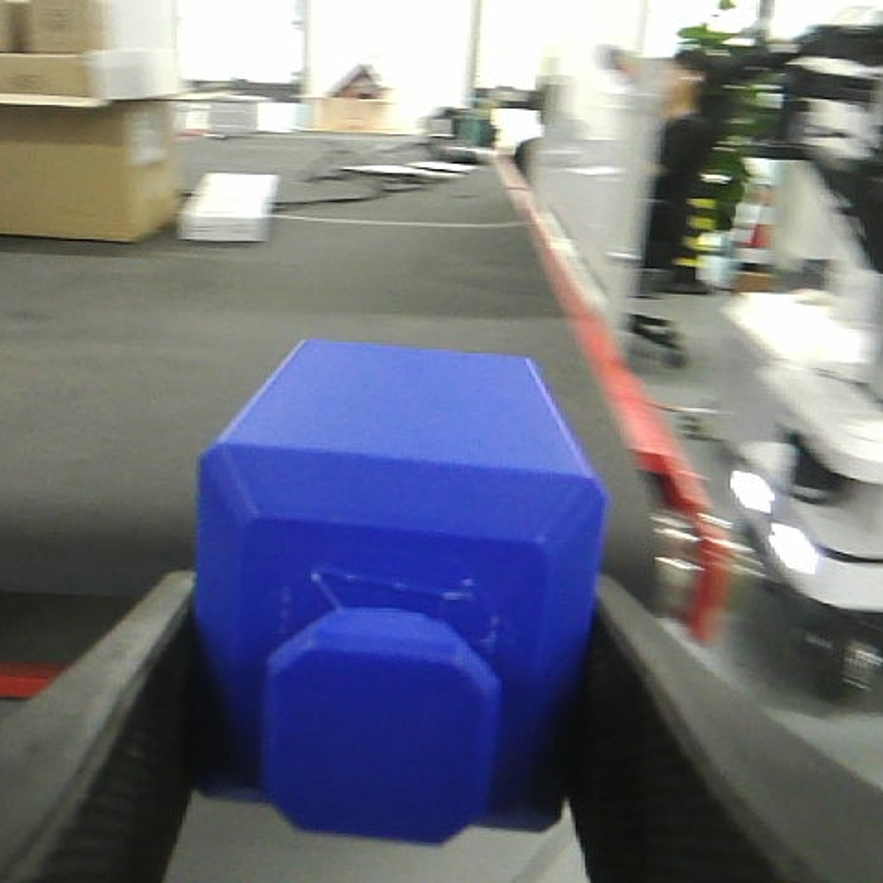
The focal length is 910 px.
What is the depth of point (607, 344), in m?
1.156
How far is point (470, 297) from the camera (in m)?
1.371
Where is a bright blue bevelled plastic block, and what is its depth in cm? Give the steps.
Position in the image: (401, 501)
Edge pixels: (199, 576), (591, 609)
Apparent size = sqrt((591 - 199)**2 + (609 - 576)**2) = 393 px
Physical size ~ 4.5 cm
Distance from the camera = focal length * physical size / apparent size = 910 * 4.5 / 393 = 10.4 cm
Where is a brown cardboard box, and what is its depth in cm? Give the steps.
Position in the image: (70, 35)
Edge pixels: (30, 26), (103, 26)
Apparent size = 103 - 30 = 73 px
Physical size ~ 12.1 cm
Distance from the camera = focal length * physical size / apparent size = 910 * 12.1 / 73 = 150.8 cm
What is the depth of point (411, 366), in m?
0.152
